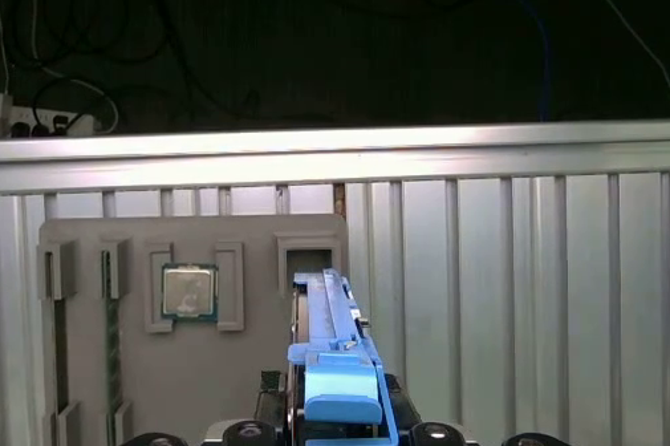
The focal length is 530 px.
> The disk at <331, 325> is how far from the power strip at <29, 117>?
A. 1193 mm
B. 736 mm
A.
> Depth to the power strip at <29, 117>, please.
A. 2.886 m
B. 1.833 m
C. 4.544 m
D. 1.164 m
D.
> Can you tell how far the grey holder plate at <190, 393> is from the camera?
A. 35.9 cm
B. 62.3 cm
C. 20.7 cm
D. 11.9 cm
A.
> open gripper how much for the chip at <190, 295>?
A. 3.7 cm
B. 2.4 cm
A.
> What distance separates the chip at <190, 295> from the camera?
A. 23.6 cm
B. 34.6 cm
B.
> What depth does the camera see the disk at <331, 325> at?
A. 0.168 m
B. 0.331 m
A.
